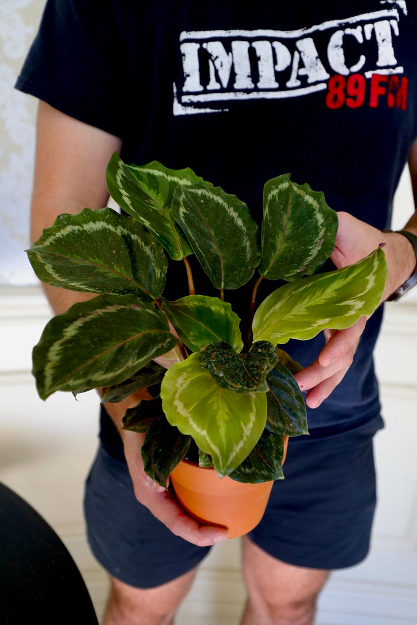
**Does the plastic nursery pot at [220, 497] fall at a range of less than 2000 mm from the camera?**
Yes.

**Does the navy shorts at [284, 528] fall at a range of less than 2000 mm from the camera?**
Yes.

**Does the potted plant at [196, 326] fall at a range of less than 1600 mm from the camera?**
Yes.

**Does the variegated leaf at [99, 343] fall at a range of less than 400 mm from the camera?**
No.

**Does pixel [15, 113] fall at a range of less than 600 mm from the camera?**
No.

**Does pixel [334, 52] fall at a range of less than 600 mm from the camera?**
No.

